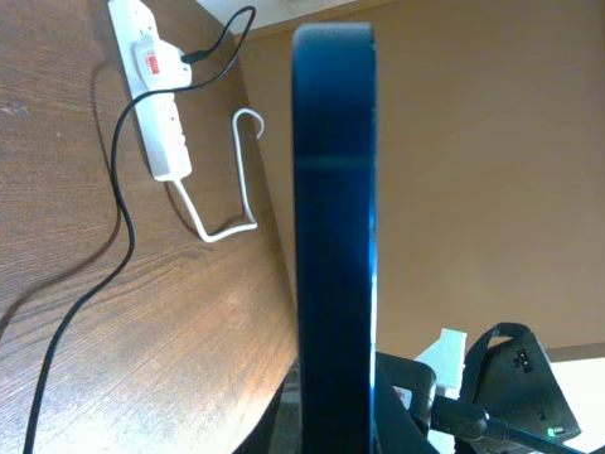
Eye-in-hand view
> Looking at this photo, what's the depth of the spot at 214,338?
56.9 cm
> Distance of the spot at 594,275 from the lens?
81.0 cm
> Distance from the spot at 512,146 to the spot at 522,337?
71.2 cm
